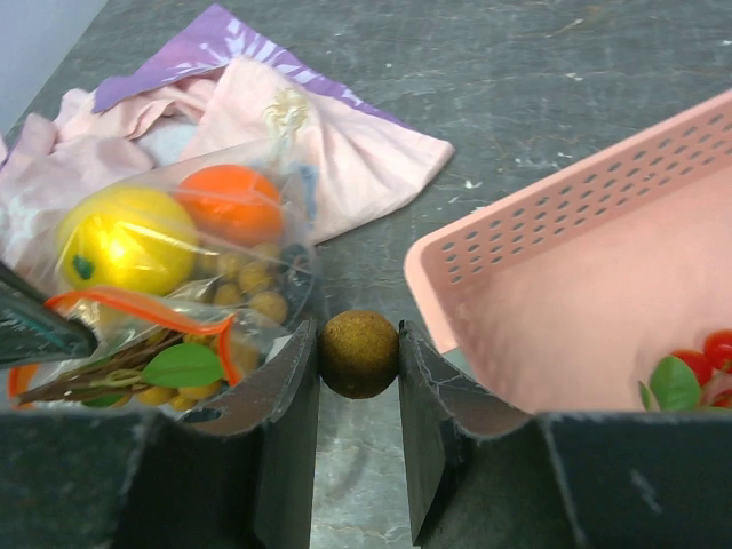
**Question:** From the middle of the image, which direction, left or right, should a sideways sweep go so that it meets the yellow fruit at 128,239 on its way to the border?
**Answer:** left

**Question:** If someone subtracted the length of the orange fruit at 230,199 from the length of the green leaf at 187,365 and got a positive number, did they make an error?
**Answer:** yes

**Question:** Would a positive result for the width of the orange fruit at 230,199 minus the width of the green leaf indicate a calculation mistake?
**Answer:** no

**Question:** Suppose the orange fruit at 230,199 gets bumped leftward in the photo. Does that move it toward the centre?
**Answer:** no

